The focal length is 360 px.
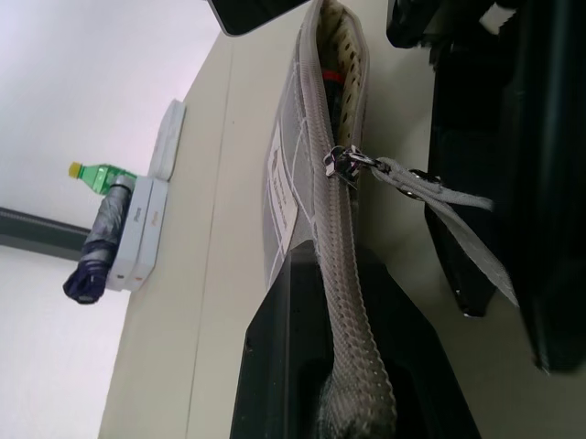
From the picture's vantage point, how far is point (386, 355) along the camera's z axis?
0.06 m

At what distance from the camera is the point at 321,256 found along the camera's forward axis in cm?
6.7

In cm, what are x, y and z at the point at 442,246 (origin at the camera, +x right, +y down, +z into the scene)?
(3.7, 0.6, 8.9)

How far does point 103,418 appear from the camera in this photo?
531mm

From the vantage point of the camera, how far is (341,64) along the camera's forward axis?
13.8 cm

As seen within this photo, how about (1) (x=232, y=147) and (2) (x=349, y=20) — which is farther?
(1) (x=232, y=147)

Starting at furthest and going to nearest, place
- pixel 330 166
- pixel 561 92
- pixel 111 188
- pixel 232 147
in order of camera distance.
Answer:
pixel 111 188 → pixel 232 147 → pixel 330 166 → pixel 561 92

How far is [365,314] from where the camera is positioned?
60 millimetres

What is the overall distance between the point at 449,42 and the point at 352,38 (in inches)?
1.56

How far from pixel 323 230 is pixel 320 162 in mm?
18

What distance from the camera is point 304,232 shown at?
0.277ft

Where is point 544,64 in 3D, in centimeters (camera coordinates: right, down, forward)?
(3.8, -2.4, 5.4)

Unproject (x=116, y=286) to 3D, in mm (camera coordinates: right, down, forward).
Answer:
(-267, 100, 549)

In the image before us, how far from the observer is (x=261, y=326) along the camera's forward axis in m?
0.06

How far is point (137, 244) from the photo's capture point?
53.3 cm

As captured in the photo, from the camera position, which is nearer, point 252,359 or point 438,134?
point 252,359

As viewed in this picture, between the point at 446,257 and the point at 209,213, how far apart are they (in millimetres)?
310

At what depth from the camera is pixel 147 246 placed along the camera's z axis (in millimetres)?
538

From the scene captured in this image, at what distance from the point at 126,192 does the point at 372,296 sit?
62.4cm

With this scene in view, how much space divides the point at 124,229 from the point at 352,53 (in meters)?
0.53

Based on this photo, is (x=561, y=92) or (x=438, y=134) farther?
(x=438, y=134)

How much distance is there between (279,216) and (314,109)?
0.04m

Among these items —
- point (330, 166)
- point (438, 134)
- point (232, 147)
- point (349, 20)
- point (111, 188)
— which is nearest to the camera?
point (330, 166)
